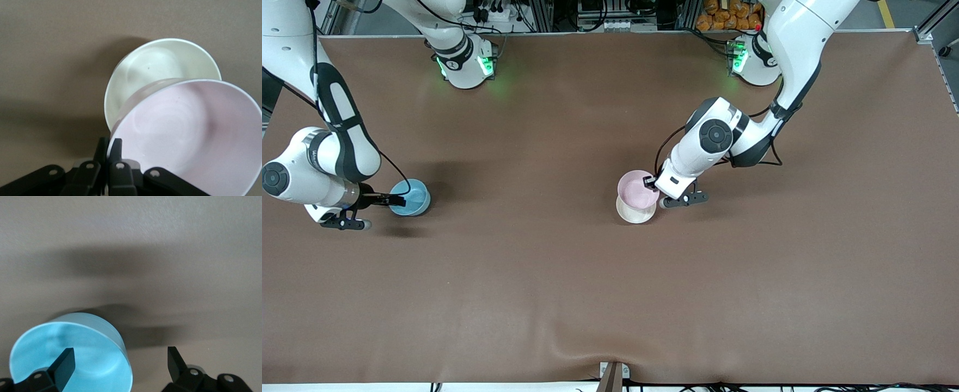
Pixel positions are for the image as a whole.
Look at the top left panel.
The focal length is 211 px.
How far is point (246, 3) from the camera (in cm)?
23.6
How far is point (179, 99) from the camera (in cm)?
17.2
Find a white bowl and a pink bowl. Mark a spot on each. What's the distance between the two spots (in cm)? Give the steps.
White bowl: at (156, 63), depth ≈ 21.8 cm
Pink bowl: at (197, 136), depth ≈ 18.1 cm
Gap across the image ≈ 7.2 cm
Depth gap = 21.8 - 18.1 = 3.7 cm
Straight-line distance = sqrt(gap across the image^2 + depth gap^2) = sqrt(7.2^2 + 3.7^2) = 8.1 cm
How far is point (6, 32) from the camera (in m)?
0.19
